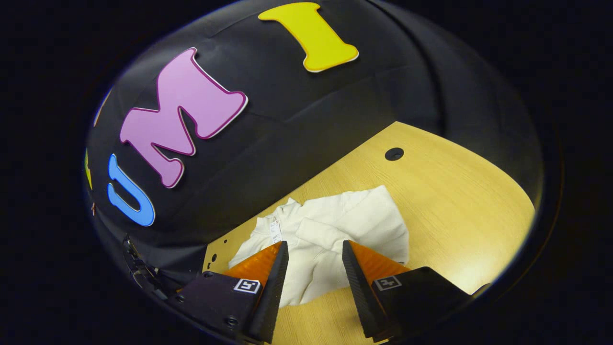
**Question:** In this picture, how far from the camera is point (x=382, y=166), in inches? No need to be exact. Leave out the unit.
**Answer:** 15

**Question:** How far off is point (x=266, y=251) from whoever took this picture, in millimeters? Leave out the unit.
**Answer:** 118

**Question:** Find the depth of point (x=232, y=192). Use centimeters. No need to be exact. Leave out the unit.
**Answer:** 44

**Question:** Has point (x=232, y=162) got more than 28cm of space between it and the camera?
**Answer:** yes

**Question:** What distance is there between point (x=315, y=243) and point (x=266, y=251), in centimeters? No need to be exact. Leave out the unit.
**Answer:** 22

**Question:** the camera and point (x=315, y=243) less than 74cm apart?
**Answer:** yes

